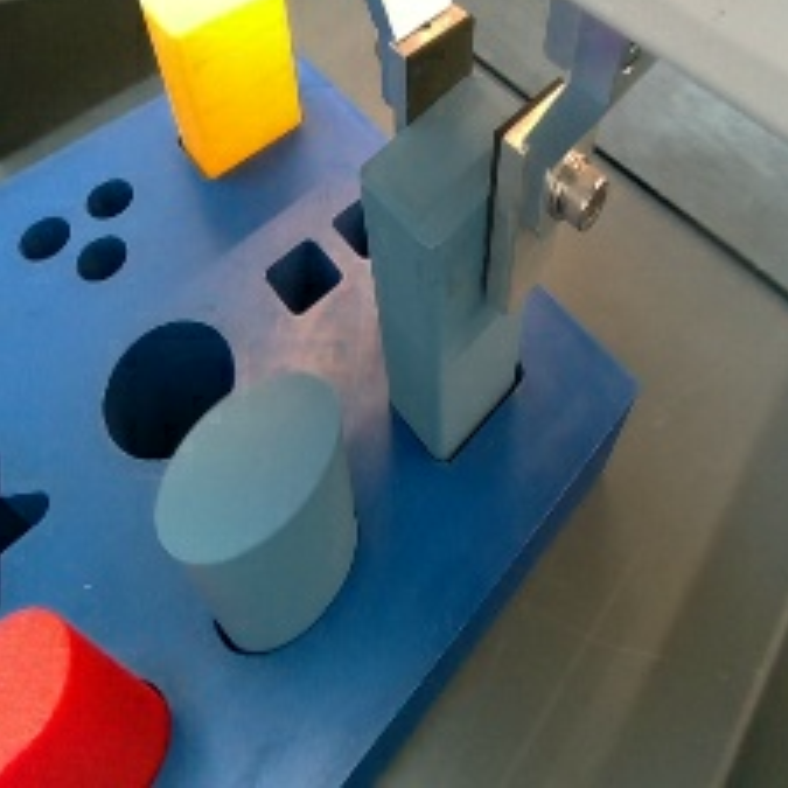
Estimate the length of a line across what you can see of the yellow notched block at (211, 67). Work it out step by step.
Real size: about 5.1 cm
Edge pixels: (166, 82), (293, 43)
Size in the image = sqrt((293 - 166)^2 + (82 - 43)^2) = 133 px
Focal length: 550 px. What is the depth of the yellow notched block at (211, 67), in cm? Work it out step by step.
Distance = focal length * real size / size in the image = 550 * 5.1 / 133 = 21.1 cm
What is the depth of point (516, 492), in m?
0.170
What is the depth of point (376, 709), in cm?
14.0
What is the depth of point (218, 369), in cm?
21.1
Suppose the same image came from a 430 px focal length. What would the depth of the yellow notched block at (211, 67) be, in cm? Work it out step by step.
Distance = focal length * real size / size in the image = 430 * 5.1 / 133 = 16.5 cm
